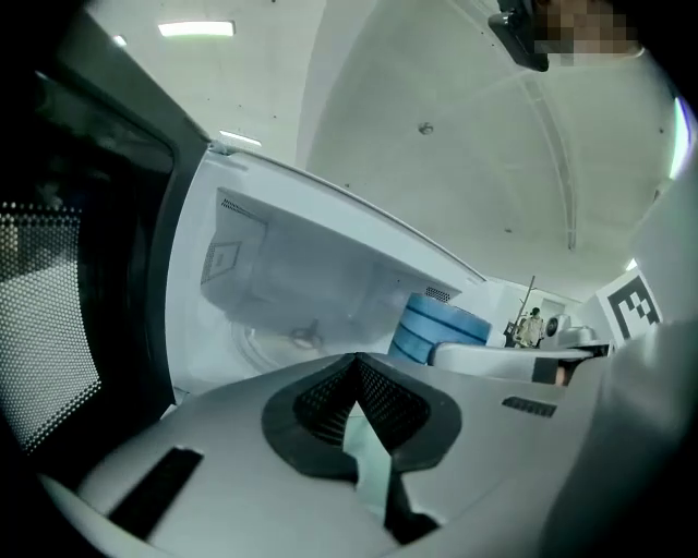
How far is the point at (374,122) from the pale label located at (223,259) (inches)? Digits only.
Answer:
129
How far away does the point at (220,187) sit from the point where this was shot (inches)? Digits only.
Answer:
4
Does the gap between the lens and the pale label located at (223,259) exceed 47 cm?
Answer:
No.
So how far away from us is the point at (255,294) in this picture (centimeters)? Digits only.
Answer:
35
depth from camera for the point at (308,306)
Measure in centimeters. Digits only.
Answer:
41
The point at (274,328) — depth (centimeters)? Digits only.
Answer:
26
